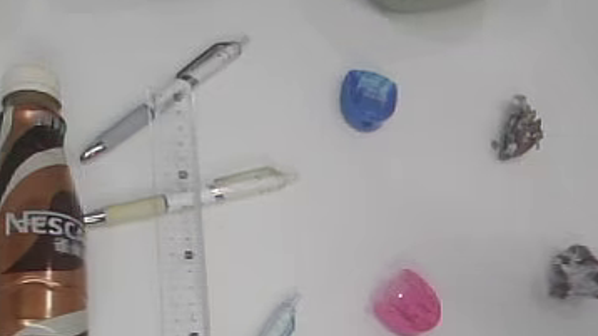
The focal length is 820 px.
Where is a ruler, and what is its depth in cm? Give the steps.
Pixel: (182, 261)
Opposite edges: (157, 218), (200, 215)
Span in pixels = √((200 − 157)² + (218 − 215)²) = 43 px
True span ≈ 2.7 cm
Distance from the camera = focal length × true span ÷ span in pixels = 820 × 2.7 ÷ 43 = 51.5 cm
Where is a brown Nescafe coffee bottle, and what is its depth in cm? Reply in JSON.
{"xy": [30, 321], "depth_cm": 40.0}
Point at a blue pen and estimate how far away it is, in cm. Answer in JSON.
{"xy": [279, 328], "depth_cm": 49.4}
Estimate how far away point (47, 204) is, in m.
0.422
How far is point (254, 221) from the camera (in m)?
0.518
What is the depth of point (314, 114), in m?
0.556
